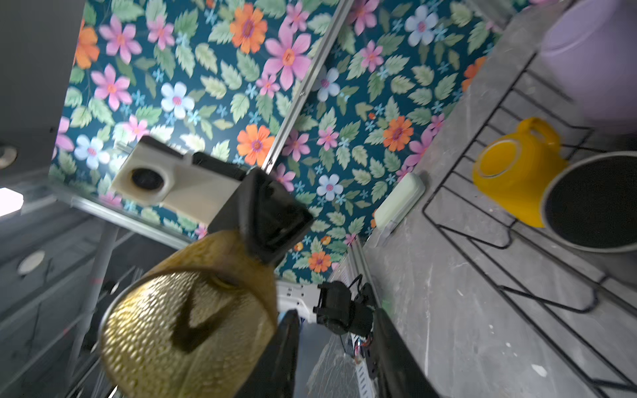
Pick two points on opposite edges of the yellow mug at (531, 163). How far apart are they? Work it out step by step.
True size ≈ 12.3 cm
Edge pixels: (500, 206), (556, 132)
Size in pixels = √((556 - 500)² + (206 - 132)²) = 93 px
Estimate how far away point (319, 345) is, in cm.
69.1
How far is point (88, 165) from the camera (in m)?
0.680
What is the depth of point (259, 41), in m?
0.605
